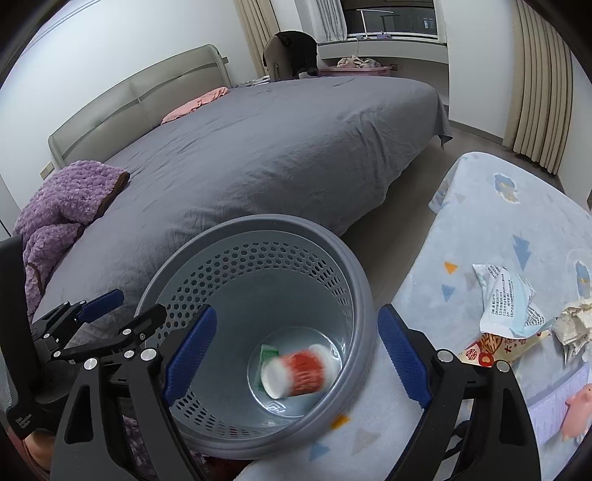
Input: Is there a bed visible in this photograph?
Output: Yes, there is.
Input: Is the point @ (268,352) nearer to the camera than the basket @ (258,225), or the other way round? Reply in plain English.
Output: Pretty sure it's the basket.
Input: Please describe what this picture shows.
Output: The picture shows a bedroom in which a robotic gripper is positioned before a grey perforated basket holding a red-and-white item, beside a table covered with a pale blue patterned cloth.
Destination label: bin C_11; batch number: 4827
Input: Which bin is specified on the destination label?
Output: Bin C_11
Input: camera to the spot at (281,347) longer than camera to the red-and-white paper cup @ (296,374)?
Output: Yes.
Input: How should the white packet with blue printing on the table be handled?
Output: It should be grasped gently, as its soft packaging may crumple under pressure.
